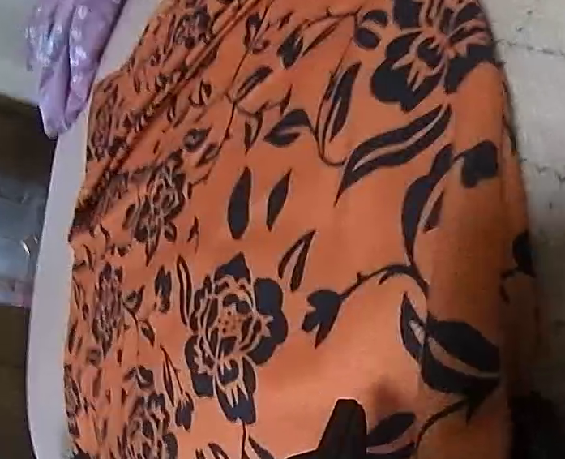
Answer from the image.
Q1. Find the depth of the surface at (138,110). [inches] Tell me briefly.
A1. The z-distance from the camera to the surface at (138,110) is 16.0 inches.

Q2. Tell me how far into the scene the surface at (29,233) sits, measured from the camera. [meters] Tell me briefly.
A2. The distance between the lens and the surface at (29,233) is 1.246 meters.

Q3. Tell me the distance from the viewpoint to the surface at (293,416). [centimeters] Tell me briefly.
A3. The range from the camera to the surface at (293,416) is 15.1 centimeters.

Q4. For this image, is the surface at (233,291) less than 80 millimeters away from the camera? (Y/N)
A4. N

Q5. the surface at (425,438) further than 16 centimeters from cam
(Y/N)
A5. N

